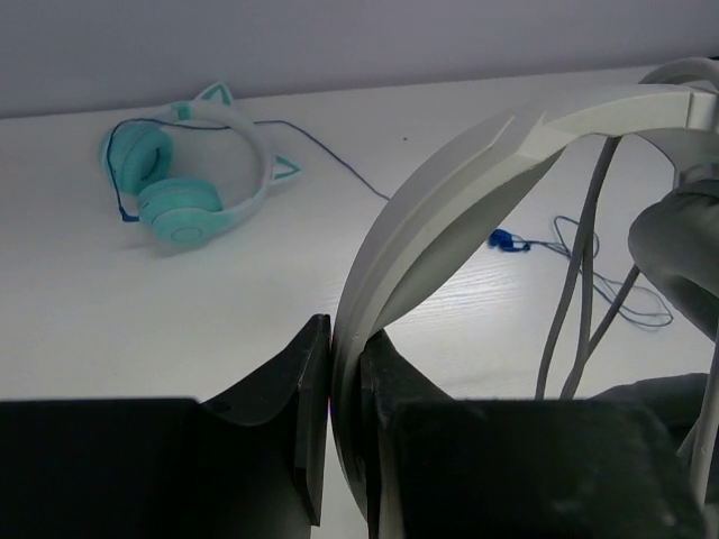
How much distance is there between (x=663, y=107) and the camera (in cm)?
9.7

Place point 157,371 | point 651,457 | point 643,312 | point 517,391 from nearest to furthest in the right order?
point 651,457 → point 157,371 → point 517,391 → point 643,312

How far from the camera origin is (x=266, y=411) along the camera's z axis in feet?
0.227

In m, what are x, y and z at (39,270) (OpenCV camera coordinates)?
(-0.372, -0.007, 0.502)

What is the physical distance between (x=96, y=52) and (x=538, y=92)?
1.914 feet

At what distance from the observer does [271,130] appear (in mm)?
584

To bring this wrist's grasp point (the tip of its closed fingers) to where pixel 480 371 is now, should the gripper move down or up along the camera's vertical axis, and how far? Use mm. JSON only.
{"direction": "down", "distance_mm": 97}

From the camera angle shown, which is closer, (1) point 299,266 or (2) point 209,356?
(2) point 209,356

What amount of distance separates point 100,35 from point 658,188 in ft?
2.413

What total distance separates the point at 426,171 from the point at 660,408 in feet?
0.508

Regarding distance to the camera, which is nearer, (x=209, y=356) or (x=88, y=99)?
(x=209, y=356)

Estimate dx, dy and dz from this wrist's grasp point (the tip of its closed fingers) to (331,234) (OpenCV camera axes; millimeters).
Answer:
(-33, -68, 402)

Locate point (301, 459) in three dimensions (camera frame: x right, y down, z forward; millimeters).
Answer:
(-11, 34, 82)

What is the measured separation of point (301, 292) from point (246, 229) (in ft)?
0.345

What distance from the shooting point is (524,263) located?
22.36 inches

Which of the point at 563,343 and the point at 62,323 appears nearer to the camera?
the point at 62,323

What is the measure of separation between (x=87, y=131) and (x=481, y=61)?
53.8 cm

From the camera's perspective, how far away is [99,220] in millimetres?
525

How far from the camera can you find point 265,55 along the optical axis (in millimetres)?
539

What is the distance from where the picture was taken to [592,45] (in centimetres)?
62.9

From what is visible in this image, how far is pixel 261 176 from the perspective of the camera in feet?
1.785

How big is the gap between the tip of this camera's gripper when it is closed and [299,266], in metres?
0.393

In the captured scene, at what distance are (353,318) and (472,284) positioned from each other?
0.464 meters

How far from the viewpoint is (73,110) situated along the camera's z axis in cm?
56.1

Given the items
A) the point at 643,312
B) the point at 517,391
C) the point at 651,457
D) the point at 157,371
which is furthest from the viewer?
the point at 643,312

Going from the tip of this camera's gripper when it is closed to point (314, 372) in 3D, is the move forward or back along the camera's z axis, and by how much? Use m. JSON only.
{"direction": "back", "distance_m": 0.052}

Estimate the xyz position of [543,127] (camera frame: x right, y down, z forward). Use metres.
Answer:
(0.038, -0.032, 0.093)
